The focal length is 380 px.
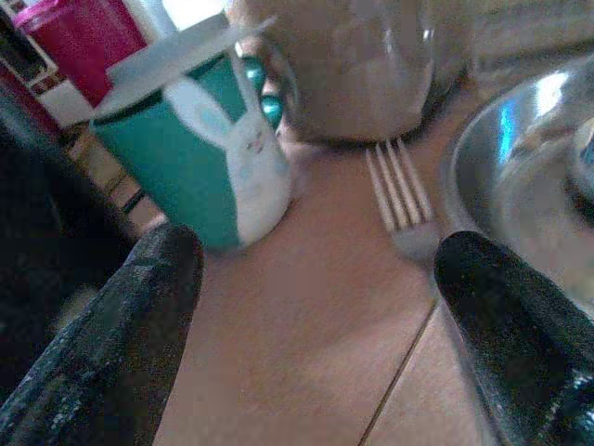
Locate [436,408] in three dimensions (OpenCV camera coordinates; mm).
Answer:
(46, 62, 124)

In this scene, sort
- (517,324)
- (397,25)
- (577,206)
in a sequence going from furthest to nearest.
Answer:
(397,25) > (577,206) > (517,324)

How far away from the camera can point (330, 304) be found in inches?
6.84

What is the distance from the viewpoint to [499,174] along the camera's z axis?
0.172 m

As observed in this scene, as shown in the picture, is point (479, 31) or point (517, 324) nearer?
point (517, 324)

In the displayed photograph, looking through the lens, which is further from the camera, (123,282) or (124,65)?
(124,65)

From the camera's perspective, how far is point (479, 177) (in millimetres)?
165

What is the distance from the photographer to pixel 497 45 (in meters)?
0.217

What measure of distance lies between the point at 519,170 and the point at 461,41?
0.314 feet

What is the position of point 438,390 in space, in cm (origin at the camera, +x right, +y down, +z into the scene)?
(4.8, 5.8, 12.8)

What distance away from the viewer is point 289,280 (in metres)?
0.196

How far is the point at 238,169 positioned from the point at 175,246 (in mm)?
107

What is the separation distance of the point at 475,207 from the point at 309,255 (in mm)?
86

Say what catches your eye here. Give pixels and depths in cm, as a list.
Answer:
- fork [401,200]: 20.1 cm

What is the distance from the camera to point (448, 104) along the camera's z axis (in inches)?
9.71

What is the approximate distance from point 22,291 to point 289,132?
18.8cm

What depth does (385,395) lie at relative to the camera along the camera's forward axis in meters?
0.134

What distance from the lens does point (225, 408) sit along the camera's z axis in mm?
158
